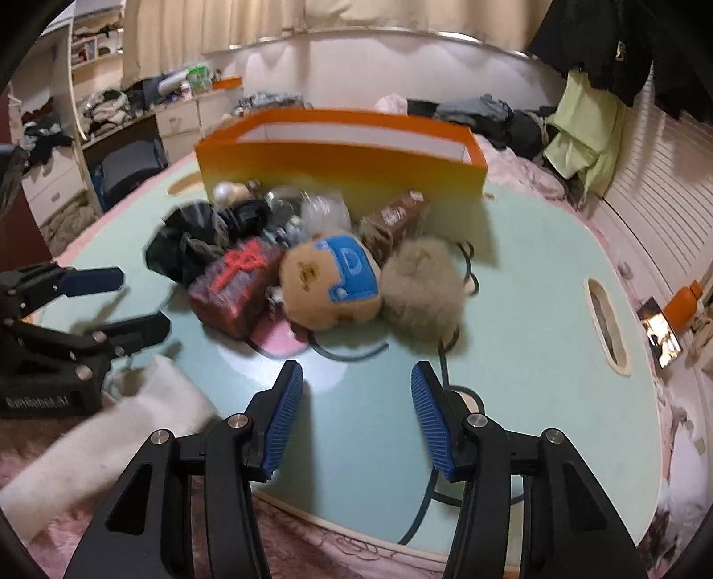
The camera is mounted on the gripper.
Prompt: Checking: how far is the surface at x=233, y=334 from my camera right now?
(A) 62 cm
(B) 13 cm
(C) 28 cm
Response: B

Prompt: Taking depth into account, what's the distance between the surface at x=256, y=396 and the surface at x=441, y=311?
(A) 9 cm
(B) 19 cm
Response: A

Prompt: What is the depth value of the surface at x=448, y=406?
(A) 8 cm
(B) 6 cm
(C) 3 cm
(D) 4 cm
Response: A

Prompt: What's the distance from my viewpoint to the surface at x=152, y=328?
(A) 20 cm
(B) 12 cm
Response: B

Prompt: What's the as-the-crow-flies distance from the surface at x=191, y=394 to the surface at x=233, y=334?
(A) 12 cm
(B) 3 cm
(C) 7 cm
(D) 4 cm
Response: D

